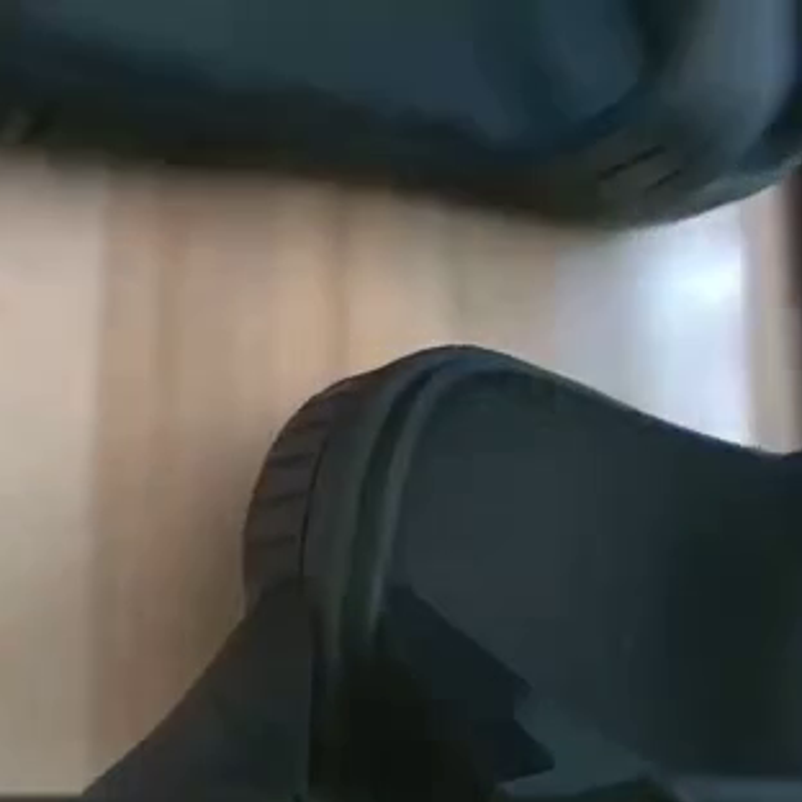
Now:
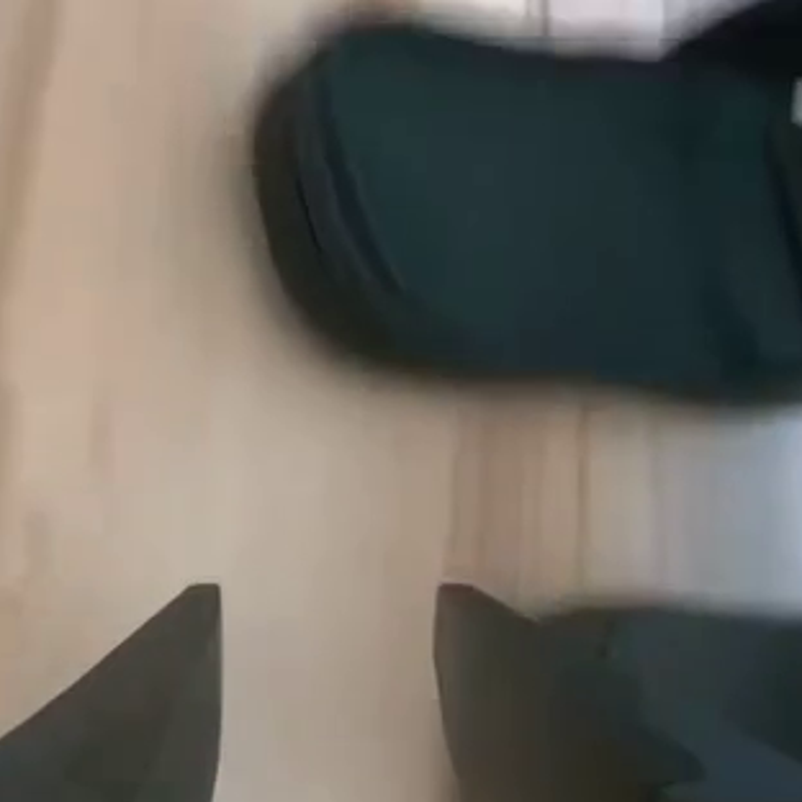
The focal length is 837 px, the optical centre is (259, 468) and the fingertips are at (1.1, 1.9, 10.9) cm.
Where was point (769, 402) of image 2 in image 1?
[614, 219]
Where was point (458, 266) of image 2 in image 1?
out of view
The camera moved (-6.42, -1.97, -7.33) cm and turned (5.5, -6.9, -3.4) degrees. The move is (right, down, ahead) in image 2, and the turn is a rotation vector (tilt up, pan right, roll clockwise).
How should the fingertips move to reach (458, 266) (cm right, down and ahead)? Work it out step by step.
In image 1: out of view, so can't triangulate
Depth ~ 18.5 cm
Right of the camera = (x - centre x) * depth / focal length = (458 - 259) * 18.5 / 837 = 4.4 cm
Down from the camera = (y - centre y) * depth / focal length = (266 - 468) * 18.5 / 837 = -4.5 cm
From the fingertips = (right, down, depth) - fingertips = (4.4, -4.5, 18.5) - (1.1, 1.9, 10.9) = (3.3, -6.4, 7.6) cm
Between the fingers? no
